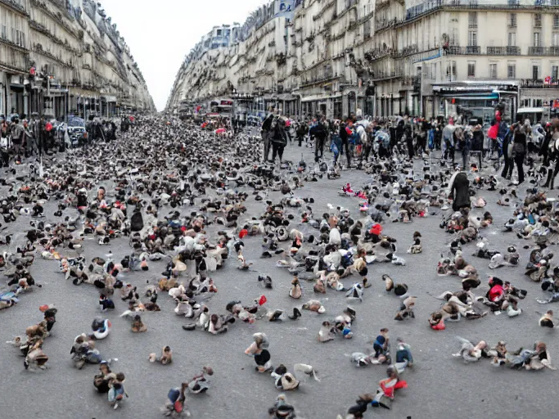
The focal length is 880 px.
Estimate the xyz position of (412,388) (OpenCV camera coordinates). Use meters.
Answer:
(1.18, 1.59, 7.78)

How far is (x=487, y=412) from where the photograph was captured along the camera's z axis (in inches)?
283

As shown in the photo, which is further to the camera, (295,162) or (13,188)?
(295,162)

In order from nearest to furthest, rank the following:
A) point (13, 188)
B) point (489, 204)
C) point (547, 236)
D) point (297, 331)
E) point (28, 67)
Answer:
point (297, 331)
point (547, 236)
point (489, 204)
point (13, 188)
point (28, 67)

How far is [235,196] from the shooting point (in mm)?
19952

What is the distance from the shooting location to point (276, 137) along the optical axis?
30.7 metres

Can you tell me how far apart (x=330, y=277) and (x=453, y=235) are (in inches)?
181

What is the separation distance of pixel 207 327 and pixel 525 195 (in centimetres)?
1341

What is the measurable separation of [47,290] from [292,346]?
13.0ft

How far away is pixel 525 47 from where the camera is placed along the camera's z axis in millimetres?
64958

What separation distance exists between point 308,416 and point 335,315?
309 centimetres

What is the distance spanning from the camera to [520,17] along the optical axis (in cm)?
6479

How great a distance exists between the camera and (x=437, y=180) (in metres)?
23.6

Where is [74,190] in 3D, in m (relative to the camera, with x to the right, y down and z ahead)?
(-5.02, -0.47, 21.82)

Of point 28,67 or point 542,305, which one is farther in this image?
point 28,67

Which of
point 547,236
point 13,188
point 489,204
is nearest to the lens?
point 547,236

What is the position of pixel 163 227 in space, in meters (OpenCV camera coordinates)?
(-1.95, 0.31, 14.87)

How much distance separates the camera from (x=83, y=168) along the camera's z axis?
2908 centimetres

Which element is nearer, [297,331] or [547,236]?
[297,331]

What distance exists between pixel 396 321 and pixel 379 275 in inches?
93.3

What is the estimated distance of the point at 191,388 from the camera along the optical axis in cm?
770

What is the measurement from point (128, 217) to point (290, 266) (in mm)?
5902

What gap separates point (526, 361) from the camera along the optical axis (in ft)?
27.1
